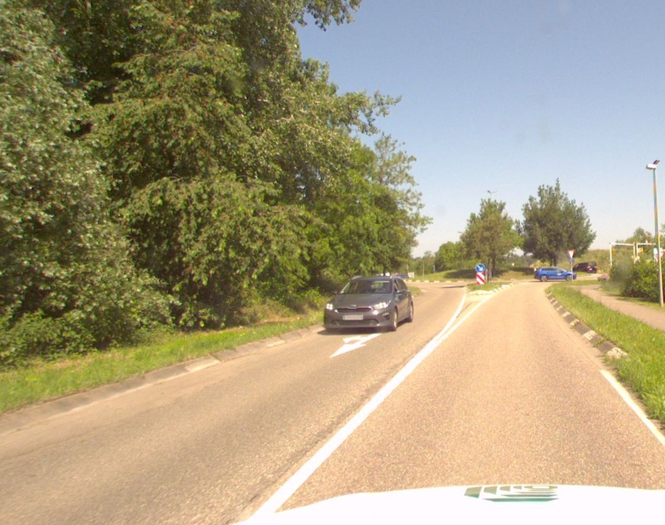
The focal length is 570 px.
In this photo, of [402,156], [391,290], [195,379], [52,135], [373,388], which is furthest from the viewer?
[402,156]

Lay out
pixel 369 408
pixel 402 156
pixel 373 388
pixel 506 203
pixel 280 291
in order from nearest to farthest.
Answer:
pixel 369 408 < pixel 373 388 < pixel 280 291 < pixel 402 156 < pixel 506 203

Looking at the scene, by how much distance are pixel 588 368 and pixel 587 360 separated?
0.86 metres

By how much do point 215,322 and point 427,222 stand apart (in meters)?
29.2

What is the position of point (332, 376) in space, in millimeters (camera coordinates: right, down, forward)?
(77, 1632, 8632)

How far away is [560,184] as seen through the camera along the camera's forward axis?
67.9 meters

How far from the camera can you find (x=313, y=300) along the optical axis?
27430mm

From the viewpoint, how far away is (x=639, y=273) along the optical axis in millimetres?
30500

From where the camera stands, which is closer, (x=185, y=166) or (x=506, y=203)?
(x=185, y=166)

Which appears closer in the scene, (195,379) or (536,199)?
(195,379)

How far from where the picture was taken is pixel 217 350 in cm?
1141

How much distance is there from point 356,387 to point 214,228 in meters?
9.74

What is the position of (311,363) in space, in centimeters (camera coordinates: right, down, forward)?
(-24, 167, 1008)

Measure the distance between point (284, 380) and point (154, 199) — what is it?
25.1ft

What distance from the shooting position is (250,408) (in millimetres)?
7022

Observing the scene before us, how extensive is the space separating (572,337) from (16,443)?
10.5m

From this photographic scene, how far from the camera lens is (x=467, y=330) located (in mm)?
14162

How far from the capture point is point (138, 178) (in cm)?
1782

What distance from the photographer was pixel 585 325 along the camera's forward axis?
12.9 metres

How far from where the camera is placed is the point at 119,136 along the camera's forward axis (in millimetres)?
17080

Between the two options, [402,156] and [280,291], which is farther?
[402,156]

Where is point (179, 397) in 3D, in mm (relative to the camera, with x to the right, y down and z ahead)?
(-1763, 1675, 8073)

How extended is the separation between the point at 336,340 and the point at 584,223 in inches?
2448
